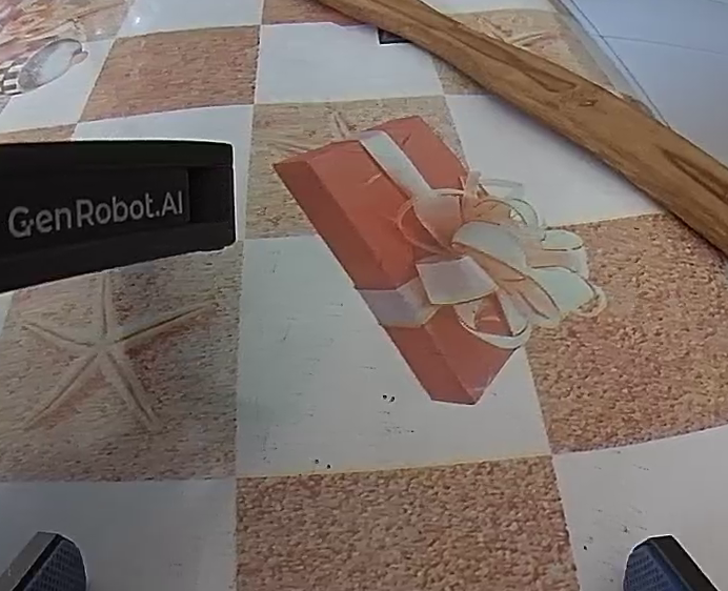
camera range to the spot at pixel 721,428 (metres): 0.125
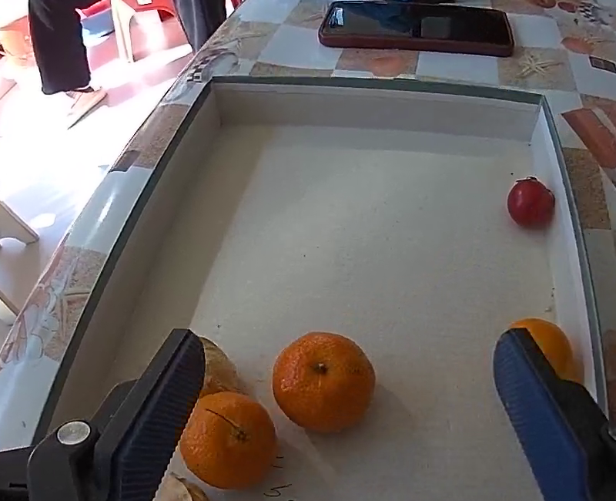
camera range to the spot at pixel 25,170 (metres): 1.219
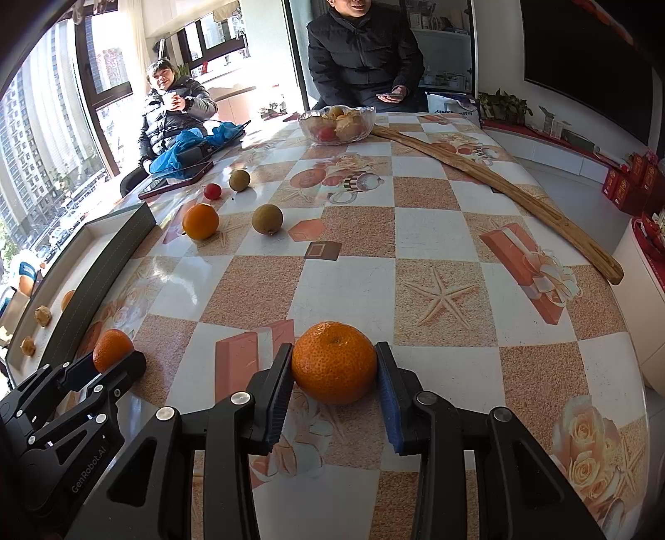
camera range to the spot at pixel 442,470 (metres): 0.046
